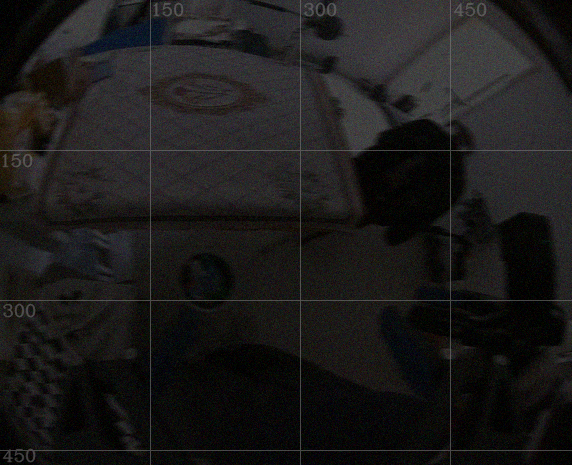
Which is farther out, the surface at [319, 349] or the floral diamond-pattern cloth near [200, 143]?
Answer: the surface at [319, 349]
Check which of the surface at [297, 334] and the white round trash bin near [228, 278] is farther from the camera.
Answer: the surface at [297, 334]
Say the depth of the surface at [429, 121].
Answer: 79.7 cm
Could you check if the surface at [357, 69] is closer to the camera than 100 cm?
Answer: no
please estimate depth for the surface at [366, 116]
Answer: 214.9 cm
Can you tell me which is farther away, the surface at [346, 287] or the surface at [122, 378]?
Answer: the surface at [346, 287]
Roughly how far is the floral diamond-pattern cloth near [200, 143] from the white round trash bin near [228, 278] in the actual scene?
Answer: 58.1 cm
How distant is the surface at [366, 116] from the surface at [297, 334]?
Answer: 239.1 cm
